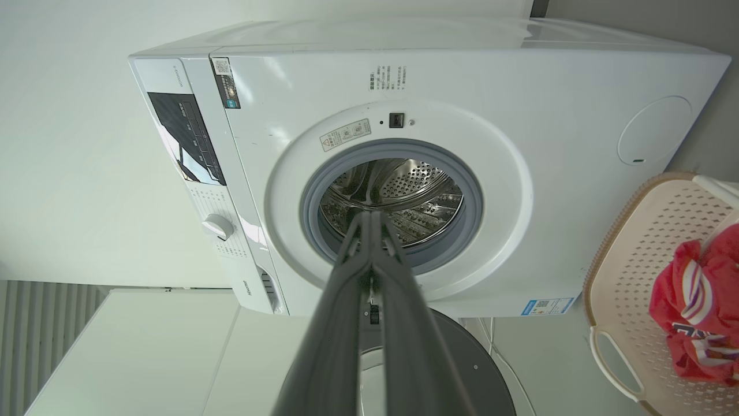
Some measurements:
[request] What is the distance between the camera and the spot at pixel 483,387?
[reply] Around 0.570 m.
[request] What is the distance between the camera and the spot at pixel 478,144?
[reply] Around 0.452 m.
[request] What is the distance between the camera and the spot at pixel 634,117?
[reply] Around 0.404 m.
[request] What is the distance between the camera and the spot at pixel 238,167?
[reply] Around 0.468 m.
[request] What is the distance between the camera and the spot at pixel 61,142?
[reply] Around 1.045 m.
[request] What is the distance between the camera and the spot at pixel 51,275?
[reply] Around 1.530 m.
[request] distance from camera to the spot at pixel 589,257?
[reply] 0.587 m or so.
[request] Judging from the image, how far is the spot at pixel 61,142 from the spot at pixel 238,167?
[reply] Straight line: 1.144 m.
